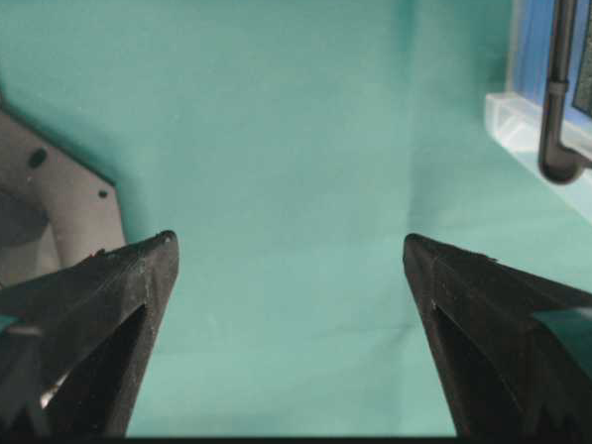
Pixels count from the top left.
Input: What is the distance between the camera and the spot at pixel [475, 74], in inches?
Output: About 15.4 inches.
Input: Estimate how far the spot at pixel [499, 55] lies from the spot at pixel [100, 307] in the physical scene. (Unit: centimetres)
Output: Roughly 33.9 centimetres.
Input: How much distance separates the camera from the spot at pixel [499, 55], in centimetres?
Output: 38.9 centimetres.
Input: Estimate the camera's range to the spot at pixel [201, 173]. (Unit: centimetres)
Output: Around 39.4 centimetres.
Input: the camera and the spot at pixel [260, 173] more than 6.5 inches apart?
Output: yep
